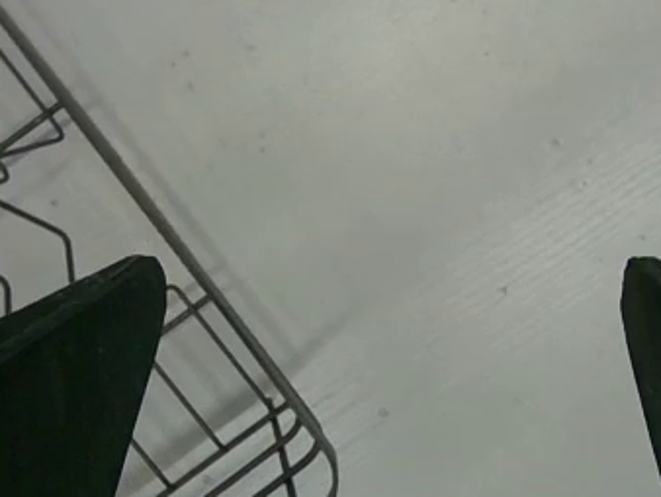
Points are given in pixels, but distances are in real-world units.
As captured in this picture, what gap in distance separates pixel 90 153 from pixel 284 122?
91mm

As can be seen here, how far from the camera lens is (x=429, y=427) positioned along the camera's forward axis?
38.5 centimetres

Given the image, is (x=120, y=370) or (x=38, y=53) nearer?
(x=120, y=370)

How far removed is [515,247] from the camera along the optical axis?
1.223ft

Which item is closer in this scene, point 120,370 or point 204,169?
point 120,370

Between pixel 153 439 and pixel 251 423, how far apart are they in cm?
4.7

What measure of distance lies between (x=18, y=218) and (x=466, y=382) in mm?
228

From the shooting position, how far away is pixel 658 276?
0.408 feet

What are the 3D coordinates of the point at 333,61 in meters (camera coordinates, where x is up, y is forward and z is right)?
(0.089, 0.363, 0.002)

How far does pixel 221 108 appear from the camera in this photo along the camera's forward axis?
0.366m

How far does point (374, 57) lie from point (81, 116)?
14.0 cm

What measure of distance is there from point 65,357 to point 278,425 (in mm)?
279

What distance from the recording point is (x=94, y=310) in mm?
125

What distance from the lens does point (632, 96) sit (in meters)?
0.362

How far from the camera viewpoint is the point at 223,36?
14.25 inches

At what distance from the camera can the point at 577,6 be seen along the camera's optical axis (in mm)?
357

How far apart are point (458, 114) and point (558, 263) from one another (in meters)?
0.089

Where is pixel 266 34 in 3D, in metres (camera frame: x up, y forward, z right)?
(0.102, 0.362, -0.030)

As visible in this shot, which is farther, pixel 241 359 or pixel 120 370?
pixel 241 359

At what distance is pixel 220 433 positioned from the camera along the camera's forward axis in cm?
38.7

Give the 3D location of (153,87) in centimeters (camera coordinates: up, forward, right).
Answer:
(7.6, 36.6, -8.2)
